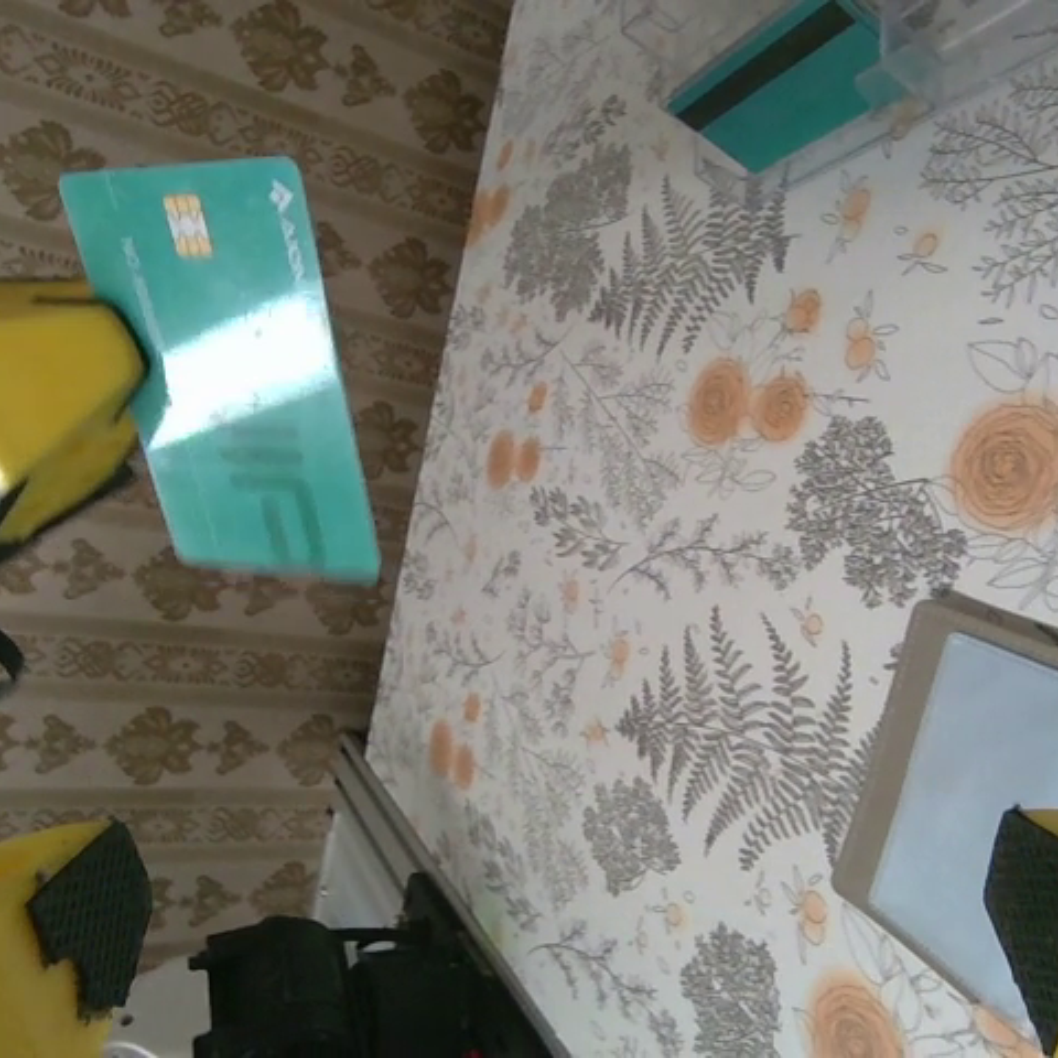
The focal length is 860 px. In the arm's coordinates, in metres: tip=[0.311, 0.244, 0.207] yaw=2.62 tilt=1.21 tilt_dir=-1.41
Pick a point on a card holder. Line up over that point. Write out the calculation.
Card holder: at (1028, 739)
Going straight down, the gripper lands: right of the image
Gap right in the image ≈ -0.055 m
Gap up in the image ≈ 0.028 m
Image right, in the arm's axes = (cos(yaw), sin(yaw)) = (cos(2.62), sin(2.62)) = (-0.867, 0.498)
Image up, in the arm's axes = (-sin(yaw), cos(yaw)) = (-0.498, -0.867)
Move = gap right × image right + gap up × image up = -0.055 × (-0.867, 0.498) + 0.028 × (-0.498, -0.867) = (0.034, -0.052) m
Goal = tip + move = (0.311, 0.244) + (0.034, -0.052) = (0.345, 0.192) m
Length of the move = √(0.034² + (-0.052)²) = 0.062 m
Lined up before moving (within 0.02 m)? 0.062 ≥ 0.02, so no
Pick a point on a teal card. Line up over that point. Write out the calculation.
Teal card: at (770, 84)
Going straight down, the gripper lands: right of the image
Gap right in the image ≈ -0.080 m
Gap up in the image ≈ 0.275 m
Image right, in the arm's axes = (cos(yaw), sin(yaw)) = (cos(2.62), sin(2.62)) = (-0.867, 0.498)
Image up, in the arm's axes = (-sin(yaw), cos(yaw)) = (-0.498, -0.867)
Move = gap right × image right + gap up × image up = -0.080 × (-0.867, 0.498) + 0.275 × (-0.498, -0.867) = (-0.068, -0.278) m
Goal = tip + move = (0.311, 0.244) + (-0.068, -0.278) = (0.243, -0.034) m
Length of the move = √((-0.068)² + (-0.278)²) = 0.286 m
Lined up before moving (within 0.02 m)? 0.286 ≥ 0.02, so no
